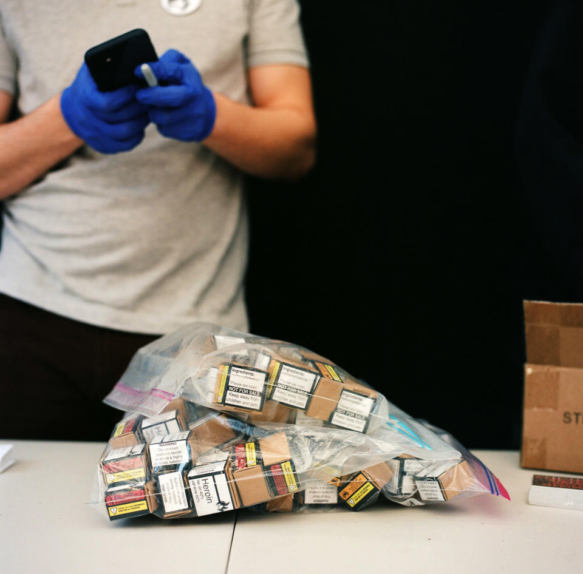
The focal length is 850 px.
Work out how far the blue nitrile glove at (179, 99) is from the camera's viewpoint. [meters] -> About 0.920 m from the camera.
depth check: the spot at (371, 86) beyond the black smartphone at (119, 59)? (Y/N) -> Y.
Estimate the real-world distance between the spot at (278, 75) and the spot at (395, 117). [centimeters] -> roughly 27.7 cm
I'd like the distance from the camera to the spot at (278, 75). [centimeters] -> Approximately 107.5 cm.
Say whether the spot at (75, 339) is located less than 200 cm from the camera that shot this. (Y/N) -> Y.
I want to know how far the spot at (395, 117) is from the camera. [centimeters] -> Close to 129.0 cm.
